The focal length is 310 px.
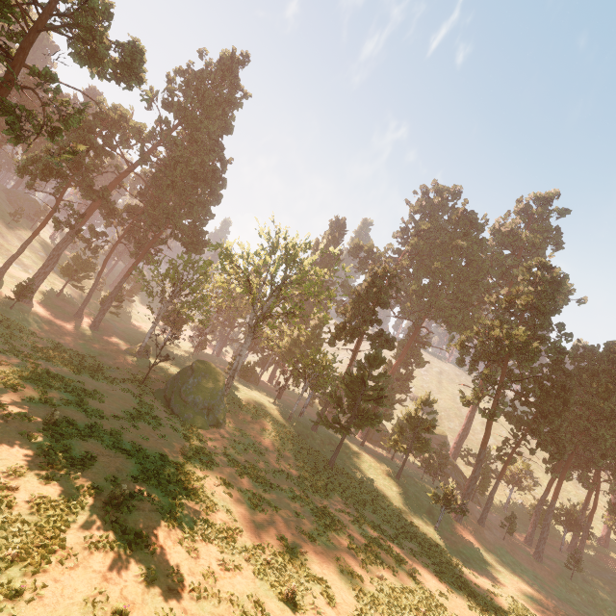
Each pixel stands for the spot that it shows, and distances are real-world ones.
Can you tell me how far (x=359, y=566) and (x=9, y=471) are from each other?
19.7 meters

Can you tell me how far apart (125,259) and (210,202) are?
148 feet

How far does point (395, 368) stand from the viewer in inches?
2251

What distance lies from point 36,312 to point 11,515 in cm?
3189

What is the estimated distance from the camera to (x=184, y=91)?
41.1 m

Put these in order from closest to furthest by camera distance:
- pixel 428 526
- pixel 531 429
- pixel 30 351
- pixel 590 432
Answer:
pixel 30 351 < pixel 428 526 < pixel 531 429 < pixel 590 432

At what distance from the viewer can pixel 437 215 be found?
61.6m

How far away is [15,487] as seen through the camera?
11.6m

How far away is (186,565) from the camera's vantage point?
1273cm

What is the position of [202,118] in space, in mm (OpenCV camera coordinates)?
(-14372, -25791, 42000)

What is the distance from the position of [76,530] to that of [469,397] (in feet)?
120

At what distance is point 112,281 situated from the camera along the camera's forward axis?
7569 cm

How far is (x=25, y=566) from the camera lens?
934 centimetres

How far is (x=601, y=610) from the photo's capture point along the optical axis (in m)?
34.7

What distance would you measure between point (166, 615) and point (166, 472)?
8.60 m

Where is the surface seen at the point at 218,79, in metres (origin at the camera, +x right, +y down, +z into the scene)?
(-12.47, -31.68, 42.69)

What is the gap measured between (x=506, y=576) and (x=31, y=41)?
195 ft

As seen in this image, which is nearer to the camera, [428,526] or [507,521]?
[428,526]

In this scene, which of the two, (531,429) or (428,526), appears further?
(531,429)

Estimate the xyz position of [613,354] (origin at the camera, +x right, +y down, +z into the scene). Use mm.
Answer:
(41269, 6304, 41594)

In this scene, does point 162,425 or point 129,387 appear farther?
point 129,387

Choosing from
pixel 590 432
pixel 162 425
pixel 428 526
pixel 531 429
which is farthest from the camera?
pixel 590 432

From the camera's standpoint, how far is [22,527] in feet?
34.0
